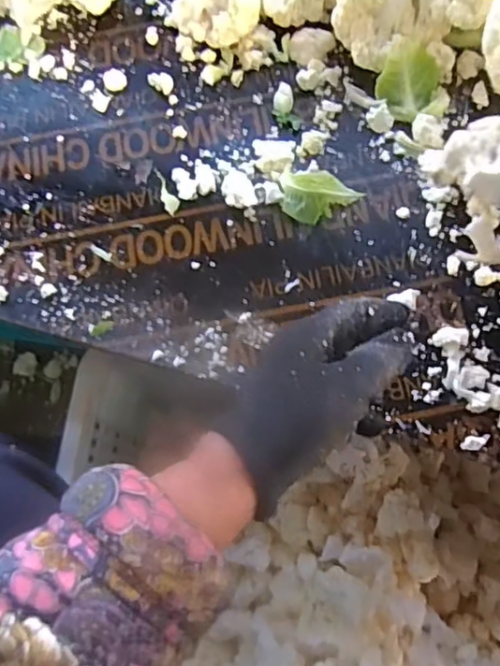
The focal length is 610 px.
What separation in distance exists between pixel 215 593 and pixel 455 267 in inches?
11.66

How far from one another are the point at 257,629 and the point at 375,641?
10.5 centimetres

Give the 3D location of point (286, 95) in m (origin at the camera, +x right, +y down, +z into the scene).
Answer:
(0.030, -0.200, 0.503)

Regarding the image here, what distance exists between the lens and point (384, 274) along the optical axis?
466 mm

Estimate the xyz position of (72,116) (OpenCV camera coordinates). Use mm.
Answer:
(-151, -186, 520)

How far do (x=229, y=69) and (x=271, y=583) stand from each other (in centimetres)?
47.0

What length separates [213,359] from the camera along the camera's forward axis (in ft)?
1.488

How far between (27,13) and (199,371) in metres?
0.354

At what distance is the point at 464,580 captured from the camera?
575 mm

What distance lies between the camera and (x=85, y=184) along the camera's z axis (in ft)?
1.650

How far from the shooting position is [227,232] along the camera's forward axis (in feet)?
1.583

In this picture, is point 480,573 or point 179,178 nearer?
point 179,178

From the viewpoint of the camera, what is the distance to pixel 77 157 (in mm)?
511

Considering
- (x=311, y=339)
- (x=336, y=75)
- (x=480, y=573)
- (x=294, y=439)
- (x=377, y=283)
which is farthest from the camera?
(x=480, y=573)

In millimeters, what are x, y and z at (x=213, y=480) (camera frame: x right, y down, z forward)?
(-17, 72, 300)

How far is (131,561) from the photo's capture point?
27.5 centimetres

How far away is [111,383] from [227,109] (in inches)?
10.96

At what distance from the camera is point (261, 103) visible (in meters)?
0.511

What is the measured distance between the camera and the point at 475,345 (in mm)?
443

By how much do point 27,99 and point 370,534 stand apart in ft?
1.612

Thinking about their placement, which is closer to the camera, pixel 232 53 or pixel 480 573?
pixel 232 53

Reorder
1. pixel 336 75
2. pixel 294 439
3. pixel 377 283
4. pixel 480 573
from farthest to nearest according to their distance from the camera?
pixel 480 573
pixel 336 75
pixel 377 283
pixel 294 439

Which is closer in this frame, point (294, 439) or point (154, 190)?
point (294, 439)
